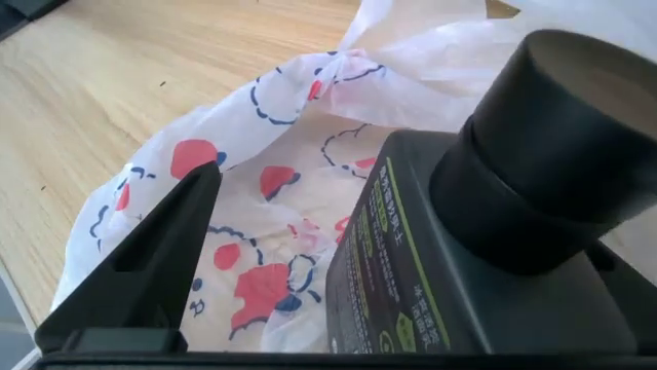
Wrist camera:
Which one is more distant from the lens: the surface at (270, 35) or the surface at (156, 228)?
surface at (270, 35)

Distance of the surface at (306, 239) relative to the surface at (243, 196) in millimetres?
52

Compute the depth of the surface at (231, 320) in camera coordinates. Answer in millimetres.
175

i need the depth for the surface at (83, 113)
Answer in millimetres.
331

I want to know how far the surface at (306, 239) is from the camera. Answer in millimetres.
197

